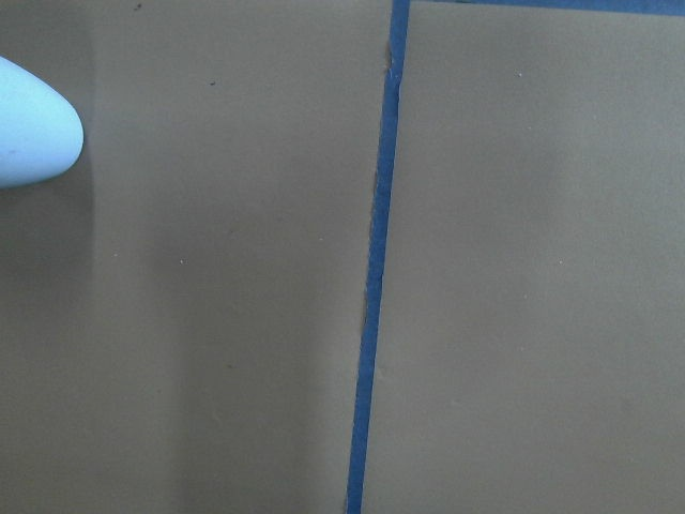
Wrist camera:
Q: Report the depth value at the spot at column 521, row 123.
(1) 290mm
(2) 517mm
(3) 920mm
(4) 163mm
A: 1
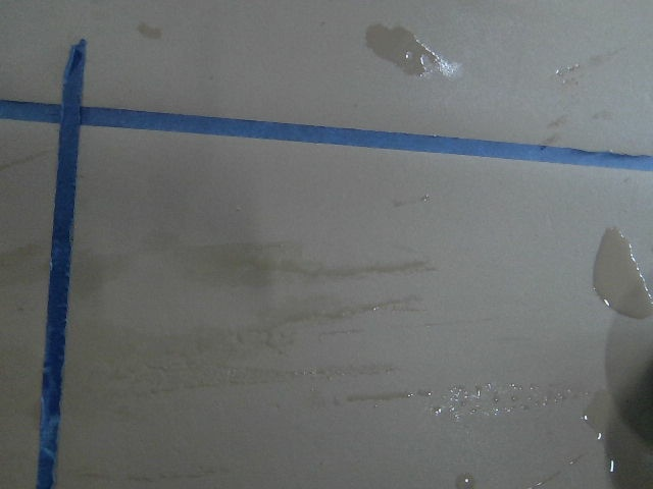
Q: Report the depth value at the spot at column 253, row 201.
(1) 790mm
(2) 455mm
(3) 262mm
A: 3
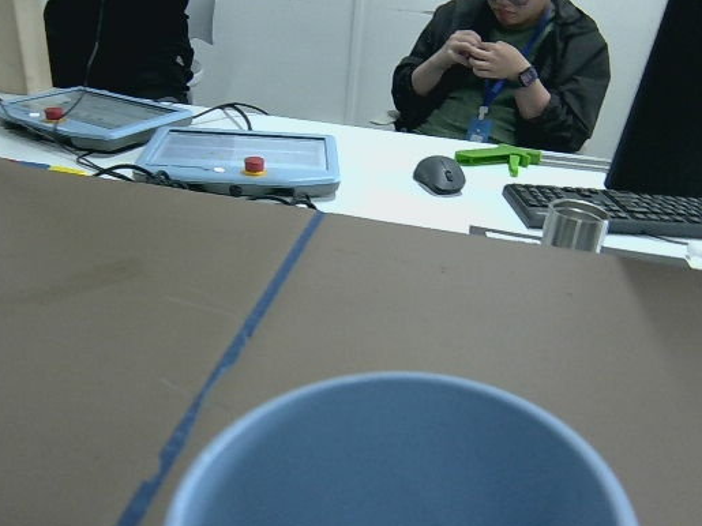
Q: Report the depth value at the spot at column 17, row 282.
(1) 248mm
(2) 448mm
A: 2
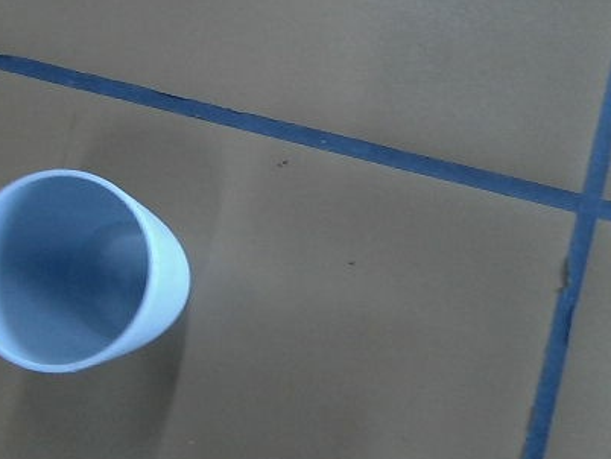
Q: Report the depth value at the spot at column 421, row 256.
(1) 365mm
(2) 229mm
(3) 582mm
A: 1
